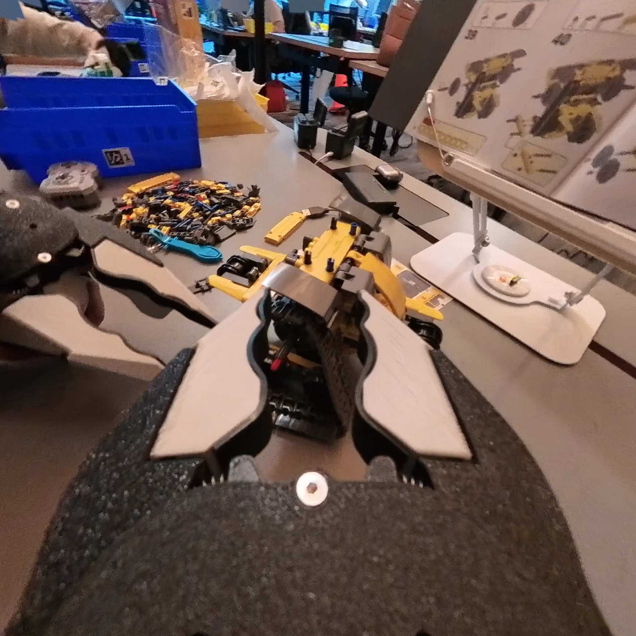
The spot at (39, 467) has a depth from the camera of 0.193 m.
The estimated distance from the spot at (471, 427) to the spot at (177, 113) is 0.609 m.
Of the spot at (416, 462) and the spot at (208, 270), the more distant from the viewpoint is the spot at (208, 270).
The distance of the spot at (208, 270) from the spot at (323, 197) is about 0.280 m.
